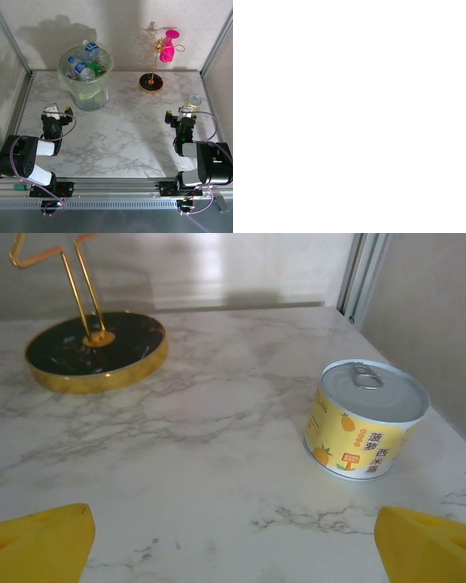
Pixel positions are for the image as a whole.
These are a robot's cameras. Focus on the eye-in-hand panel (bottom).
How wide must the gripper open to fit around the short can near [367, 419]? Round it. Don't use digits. seven centimetres
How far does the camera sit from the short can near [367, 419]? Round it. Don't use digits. eighteen centimetres
